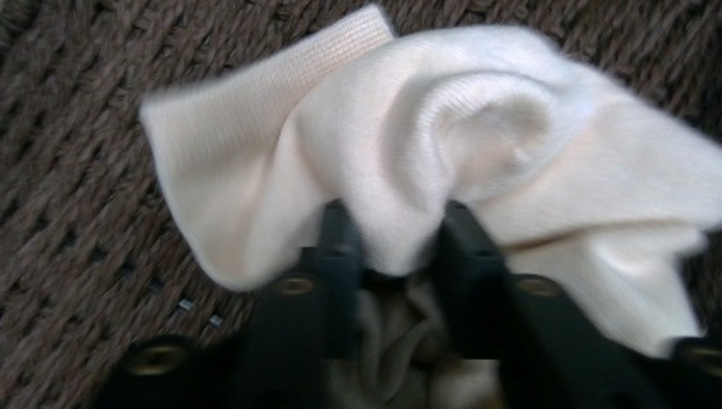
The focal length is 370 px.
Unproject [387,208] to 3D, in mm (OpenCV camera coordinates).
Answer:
(7, 1, 97)

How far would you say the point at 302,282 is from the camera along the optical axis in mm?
68

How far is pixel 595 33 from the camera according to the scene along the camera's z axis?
0.109m

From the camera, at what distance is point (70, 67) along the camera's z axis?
12.4 centimetres

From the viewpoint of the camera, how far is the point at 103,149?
0.409 ft

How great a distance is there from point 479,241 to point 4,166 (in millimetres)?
154

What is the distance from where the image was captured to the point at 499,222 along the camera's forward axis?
10.3 cm

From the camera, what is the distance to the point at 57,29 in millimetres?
124

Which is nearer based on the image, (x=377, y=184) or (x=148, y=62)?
(x=377, y=184)

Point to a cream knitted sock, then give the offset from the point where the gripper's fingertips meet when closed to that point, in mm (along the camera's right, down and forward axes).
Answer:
[475,161], offset (23, -20, -9)

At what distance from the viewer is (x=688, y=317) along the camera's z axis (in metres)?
0.093

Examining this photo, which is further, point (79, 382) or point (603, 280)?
point (79, 382)

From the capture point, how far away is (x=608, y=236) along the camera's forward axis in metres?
0.101

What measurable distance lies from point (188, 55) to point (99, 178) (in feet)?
0.169

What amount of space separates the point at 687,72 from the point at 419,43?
3.48 inches

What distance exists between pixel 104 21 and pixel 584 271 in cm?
16.7

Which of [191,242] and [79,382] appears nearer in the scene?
[191,242]

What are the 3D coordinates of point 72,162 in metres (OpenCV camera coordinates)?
(-0.099, -0.014, 0.125)
